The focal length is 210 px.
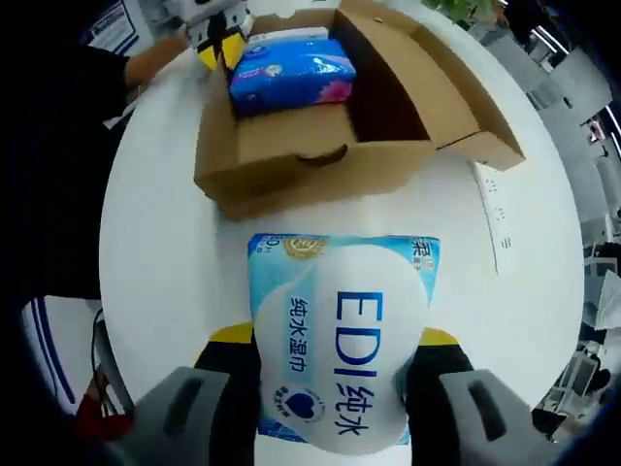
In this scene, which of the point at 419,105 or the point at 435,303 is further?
the point at 435,303

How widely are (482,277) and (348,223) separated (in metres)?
0.183

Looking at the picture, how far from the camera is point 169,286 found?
0.580ft

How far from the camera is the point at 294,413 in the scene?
6.5 cm

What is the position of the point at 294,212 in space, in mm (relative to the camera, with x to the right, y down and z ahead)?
(-30, -25, 196)

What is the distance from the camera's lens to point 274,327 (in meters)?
0.077

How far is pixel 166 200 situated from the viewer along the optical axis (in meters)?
0.192

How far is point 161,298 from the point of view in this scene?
17.3 cm

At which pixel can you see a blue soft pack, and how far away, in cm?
(290, 70), 15.7 cm

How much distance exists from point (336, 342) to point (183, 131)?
311mm

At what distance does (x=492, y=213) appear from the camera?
0.694ft

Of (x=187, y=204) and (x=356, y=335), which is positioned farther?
(x=187, y=204)

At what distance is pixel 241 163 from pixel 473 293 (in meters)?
0.262

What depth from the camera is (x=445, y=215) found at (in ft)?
0.673

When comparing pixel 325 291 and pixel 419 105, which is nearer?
pixel 325 291

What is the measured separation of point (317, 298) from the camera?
75mm

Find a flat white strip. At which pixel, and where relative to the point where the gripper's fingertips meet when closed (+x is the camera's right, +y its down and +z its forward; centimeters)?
[488, 208], offset (21.0, -9.6, 8.5)

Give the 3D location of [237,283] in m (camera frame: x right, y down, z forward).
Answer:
(-0.086, 0.045, 0.183)

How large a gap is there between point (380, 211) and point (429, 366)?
0.160 m
